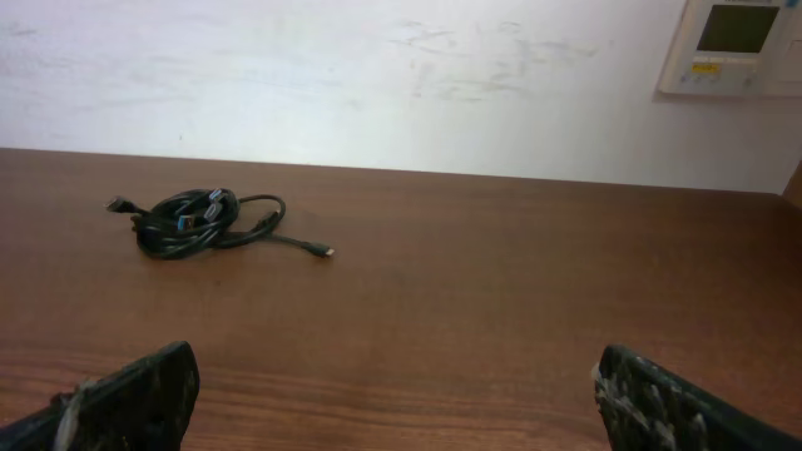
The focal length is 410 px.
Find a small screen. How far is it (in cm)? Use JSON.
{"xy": [739, 45], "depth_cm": 50.4}
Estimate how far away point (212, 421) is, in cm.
26.0
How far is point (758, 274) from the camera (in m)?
0.430
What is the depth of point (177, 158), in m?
0.632
